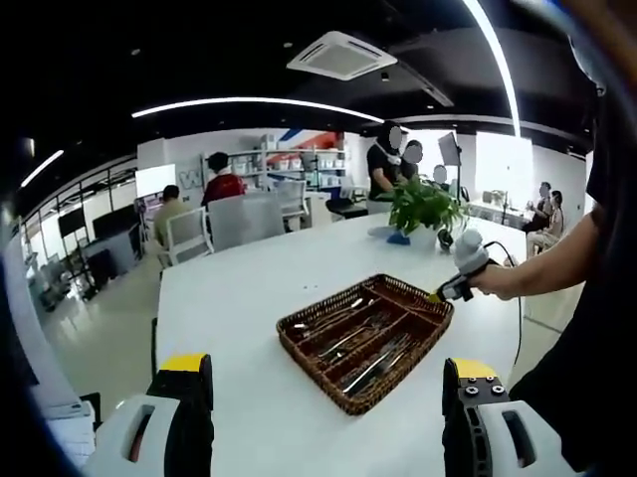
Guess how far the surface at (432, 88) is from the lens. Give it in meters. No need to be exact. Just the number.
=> 2.54
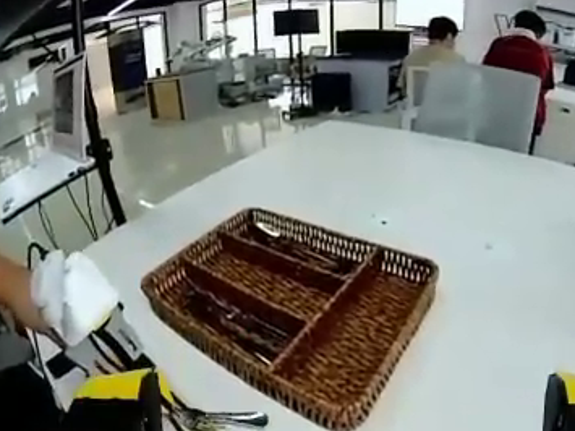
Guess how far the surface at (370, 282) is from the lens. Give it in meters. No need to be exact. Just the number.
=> 0.46
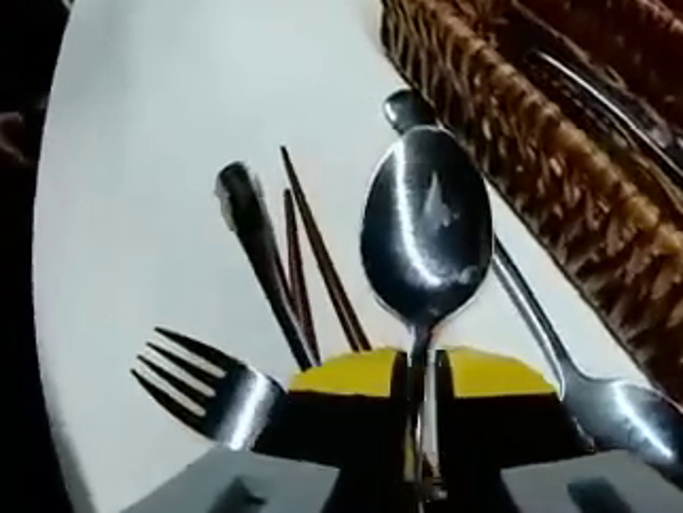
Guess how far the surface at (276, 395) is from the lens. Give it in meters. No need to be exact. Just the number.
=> 0.13
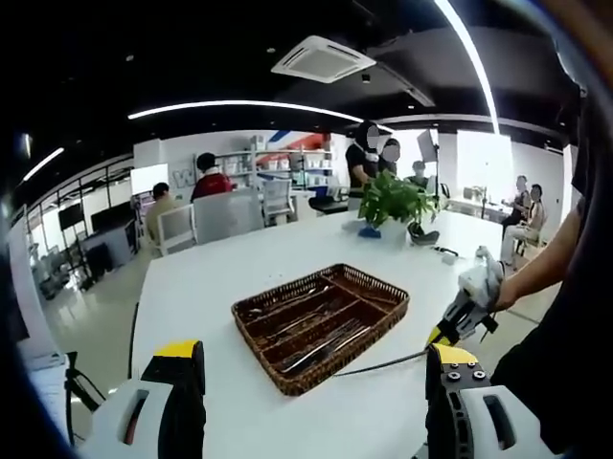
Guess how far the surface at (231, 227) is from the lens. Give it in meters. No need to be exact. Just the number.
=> 1.23
